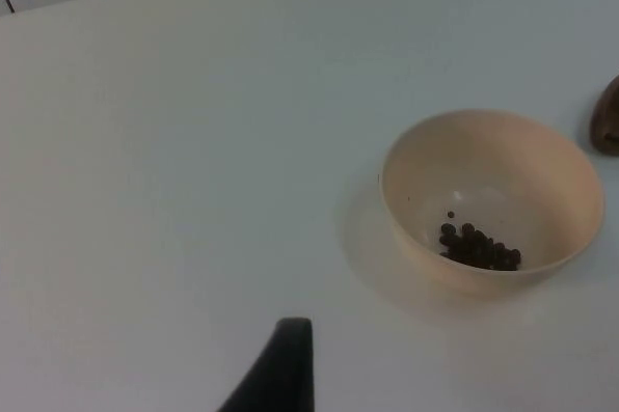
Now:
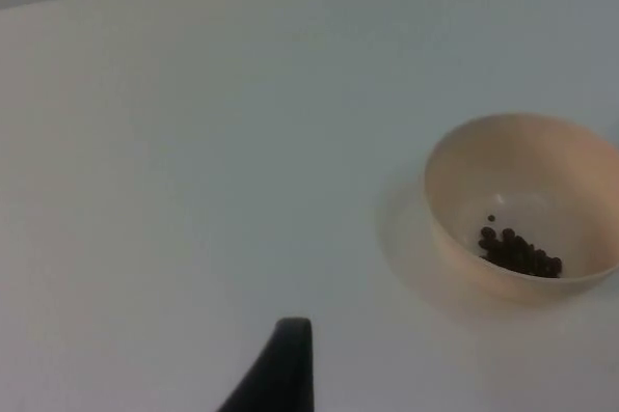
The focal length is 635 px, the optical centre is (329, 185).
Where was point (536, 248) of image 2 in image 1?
[495, 241]
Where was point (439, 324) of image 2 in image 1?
[405, 322]
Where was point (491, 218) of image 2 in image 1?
[451, 214]
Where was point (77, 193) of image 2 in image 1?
[32, 213]
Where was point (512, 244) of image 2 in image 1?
[472, 239]
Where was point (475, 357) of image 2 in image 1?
[441, 353]
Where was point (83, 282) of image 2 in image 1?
[42, 304]
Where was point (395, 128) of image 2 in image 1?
[353, 129]
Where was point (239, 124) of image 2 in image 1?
[196, 133]
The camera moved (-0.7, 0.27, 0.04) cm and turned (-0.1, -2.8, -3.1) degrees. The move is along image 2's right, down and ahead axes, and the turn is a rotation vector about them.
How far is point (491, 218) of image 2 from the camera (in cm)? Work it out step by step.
In image 1: (451, 214)
Lens distortion: small
Without the rotation = (451, 214) rotated by (0.1, 2.8, 3.1) degrees = (482, 221)
Parallax in x = 482 - 491 = -9 px, too small to triangulate
Estimated depth: about 48.9 cm
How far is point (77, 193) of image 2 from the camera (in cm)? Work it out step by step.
In image 1: (32, 213)
Lens distortion: small
Without the rotation = (32, 213) rotated by (0.1, 2.8, 3.1) degrees = (68, 196)
Parallax in x = 68 - 77 = -9 px, too small to triangulate
Estimated depth: about 52.0 cm
